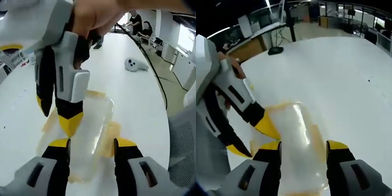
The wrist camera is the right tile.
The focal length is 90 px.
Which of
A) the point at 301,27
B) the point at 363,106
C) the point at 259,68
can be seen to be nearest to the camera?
the point at 363,106

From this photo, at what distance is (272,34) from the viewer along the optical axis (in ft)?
2.496

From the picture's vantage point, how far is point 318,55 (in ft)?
1.204

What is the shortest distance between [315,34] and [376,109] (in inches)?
135.71

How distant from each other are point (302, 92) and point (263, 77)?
0.192 metres

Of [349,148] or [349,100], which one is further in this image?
[349,100]

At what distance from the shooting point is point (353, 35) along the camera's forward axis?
8.070 feet

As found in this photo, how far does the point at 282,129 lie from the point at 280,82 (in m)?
0.168

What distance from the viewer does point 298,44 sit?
48.2 centimetres

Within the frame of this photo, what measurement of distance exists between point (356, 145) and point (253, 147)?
0.895 feet

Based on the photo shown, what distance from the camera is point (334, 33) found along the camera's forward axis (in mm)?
2558

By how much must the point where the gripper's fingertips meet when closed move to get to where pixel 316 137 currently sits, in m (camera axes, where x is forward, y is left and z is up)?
(0.059, -0.025, -0.033)

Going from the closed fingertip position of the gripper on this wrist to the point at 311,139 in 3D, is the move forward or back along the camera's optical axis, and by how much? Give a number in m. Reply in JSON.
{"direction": "forward", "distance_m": 0.058}

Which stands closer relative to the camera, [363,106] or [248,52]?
[363,106]

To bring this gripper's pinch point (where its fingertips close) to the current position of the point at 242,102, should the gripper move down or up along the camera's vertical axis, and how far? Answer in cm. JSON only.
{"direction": "up", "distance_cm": 5.4}

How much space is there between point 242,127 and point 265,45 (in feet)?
6.605

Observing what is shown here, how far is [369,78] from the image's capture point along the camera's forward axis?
0.789 ft

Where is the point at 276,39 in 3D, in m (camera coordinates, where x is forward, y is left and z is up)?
(0.827, 0.220, 0.673)

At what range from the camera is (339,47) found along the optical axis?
0.400 meters

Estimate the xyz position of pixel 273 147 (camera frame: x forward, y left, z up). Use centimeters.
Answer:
(8.3, 2.5, -5.5)

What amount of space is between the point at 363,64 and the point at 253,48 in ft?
6.182

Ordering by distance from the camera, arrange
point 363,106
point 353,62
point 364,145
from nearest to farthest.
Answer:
1. point 364,145
2. point 363,106
3. point 353,62

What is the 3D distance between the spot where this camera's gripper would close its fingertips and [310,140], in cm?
7.1

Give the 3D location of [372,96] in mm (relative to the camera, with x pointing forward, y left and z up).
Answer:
(199, -261, 9)

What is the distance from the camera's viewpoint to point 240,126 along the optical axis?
0.791 ft

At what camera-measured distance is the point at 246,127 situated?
23.3 cm

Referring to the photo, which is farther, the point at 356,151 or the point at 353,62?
the point at 353,62
